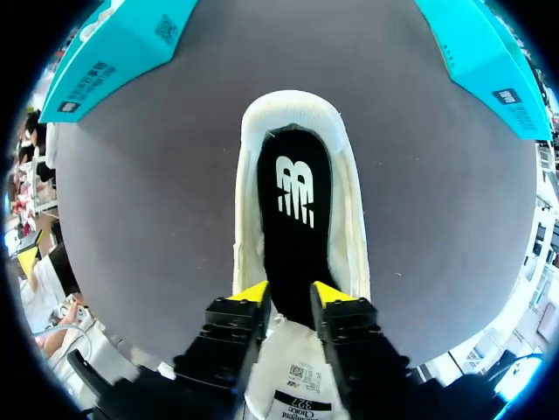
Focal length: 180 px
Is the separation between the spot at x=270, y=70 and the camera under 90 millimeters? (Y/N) N
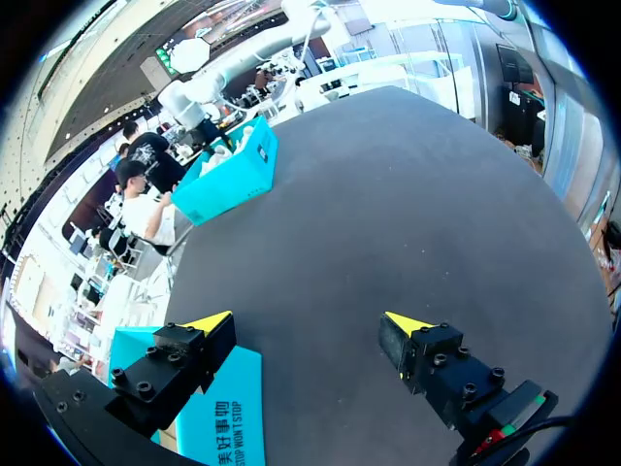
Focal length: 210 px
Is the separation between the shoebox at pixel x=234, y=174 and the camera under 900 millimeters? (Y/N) Y
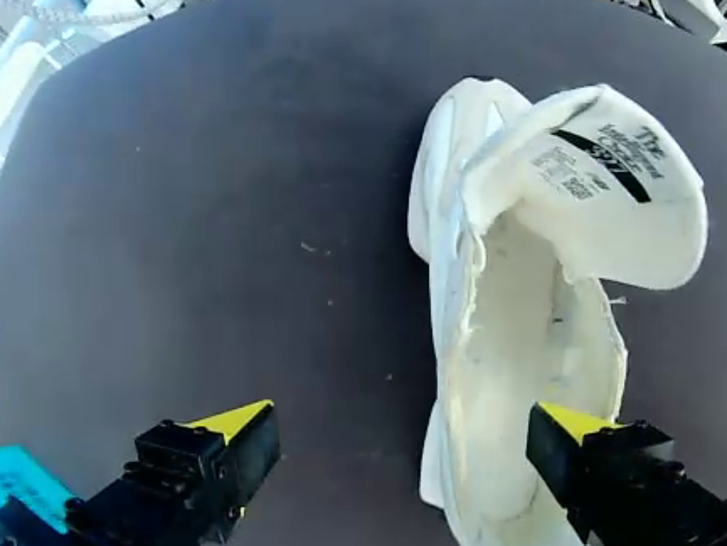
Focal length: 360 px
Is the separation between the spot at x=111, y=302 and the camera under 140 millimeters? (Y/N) N
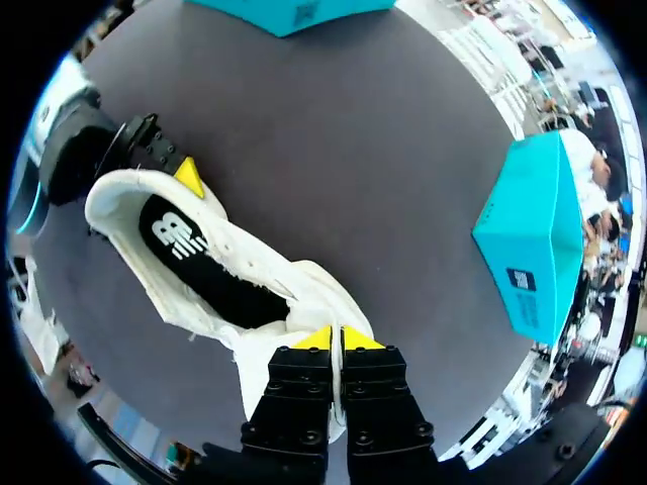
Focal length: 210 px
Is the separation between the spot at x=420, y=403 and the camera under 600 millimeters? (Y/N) Y
